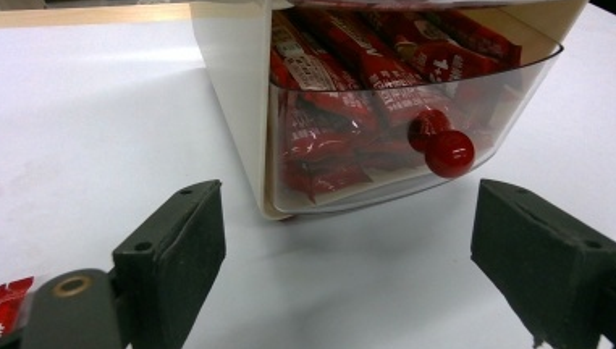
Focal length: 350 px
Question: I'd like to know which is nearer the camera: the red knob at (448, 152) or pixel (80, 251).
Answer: The red knob at (448, 152)

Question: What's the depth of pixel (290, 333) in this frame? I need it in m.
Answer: 0.132 m

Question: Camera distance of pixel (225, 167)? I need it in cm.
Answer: 18.8 cm

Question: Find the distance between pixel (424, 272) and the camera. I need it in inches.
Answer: 6.1 in

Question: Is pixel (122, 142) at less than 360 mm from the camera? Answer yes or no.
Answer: Yes

